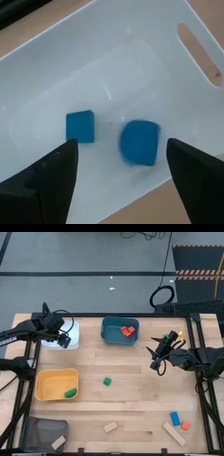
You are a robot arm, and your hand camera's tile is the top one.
Q1. Is the white bin near (214, 112) leftward or rightward of the gripper?
A1. Right, I think.

Q2. Approach-axis distance from fingertips to the white bin near (214, 112), please.
A2. About 8.6 cm along the axis.

